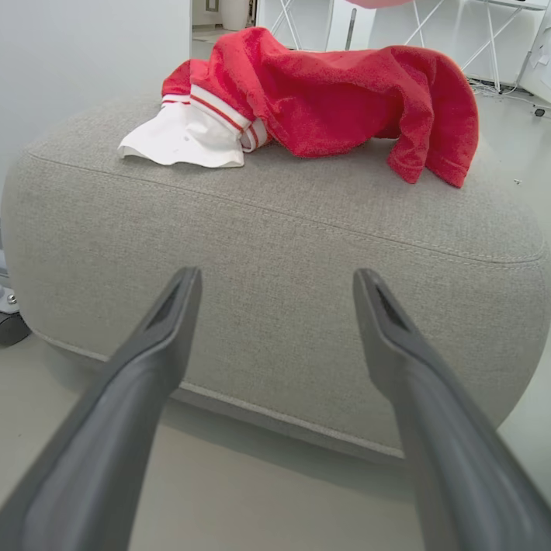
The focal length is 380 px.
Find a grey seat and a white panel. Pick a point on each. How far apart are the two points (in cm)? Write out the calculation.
Grey seat: at (272, 226), depth ≈ 30.9 cm
White panel: at (179, 139), depth ≈ 33.9 cm
Gap in the image plane ≈ 11.5 cm
Depth gap = 33.9 - 30.9 = 3.0 cm
Total distance = √(gap in the image plane² + depth gap²) = √(11.5² + 3.0²) = 11.9 cm
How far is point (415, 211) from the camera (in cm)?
30.9
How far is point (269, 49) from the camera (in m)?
0.329
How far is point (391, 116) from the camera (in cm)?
31.8
